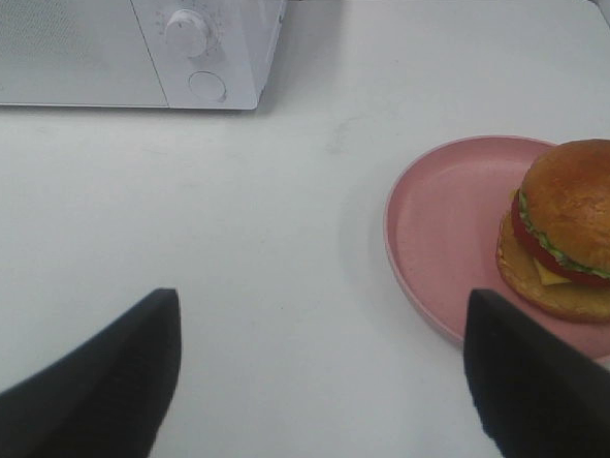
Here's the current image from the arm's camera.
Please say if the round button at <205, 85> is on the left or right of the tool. left
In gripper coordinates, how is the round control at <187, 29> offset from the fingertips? left 109 mm, then up 43 mm, then forward 362 mm
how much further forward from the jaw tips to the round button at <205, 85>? around 412 mm
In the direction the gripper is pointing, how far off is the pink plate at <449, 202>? around 301 mm
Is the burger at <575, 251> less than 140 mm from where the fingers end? no
